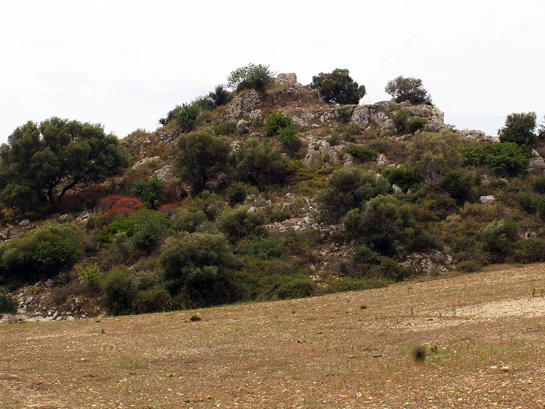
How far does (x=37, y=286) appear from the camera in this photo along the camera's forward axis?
31.7 metres

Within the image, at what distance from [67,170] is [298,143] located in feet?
70.7

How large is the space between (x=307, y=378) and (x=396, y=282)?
18.1 m

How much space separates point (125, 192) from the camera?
49.5 metres

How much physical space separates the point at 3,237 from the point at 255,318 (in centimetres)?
3180

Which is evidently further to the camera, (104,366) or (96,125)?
(96,125)

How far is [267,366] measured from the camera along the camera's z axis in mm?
12446

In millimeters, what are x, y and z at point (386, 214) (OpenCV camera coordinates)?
(6591, 572, 31115)

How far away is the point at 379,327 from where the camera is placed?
16019 millimetres

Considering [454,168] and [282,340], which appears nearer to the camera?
[282,340]

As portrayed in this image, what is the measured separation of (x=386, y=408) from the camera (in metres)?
8.55

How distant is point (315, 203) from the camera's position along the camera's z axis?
131 feet

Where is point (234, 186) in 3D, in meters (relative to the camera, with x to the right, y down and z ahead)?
(-3.10, -1.43, 43.58)

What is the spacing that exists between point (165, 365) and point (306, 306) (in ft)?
31.9

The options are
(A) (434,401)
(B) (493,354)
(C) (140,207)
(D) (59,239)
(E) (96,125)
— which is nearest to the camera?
(A) (434,401)

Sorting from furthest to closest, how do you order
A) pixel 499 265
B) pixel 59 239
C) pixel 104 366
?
1. pixel 59 239
2. pixel 499 265
3. pixel 104 366

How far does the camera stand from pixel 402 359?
11.8 metres

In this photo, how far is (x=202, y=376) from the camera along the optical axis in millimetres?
11952

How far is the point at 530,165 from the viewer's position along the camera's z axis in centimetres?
4320

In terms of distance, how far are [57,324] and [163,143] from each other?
41.0 metres

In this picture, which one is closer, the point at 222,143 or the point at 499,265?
the point at 499,265

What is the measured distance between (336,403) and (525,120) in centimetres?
4632

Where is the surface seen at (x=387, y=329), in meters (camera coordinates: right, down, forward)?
(3.34, 3.63, 15.60)
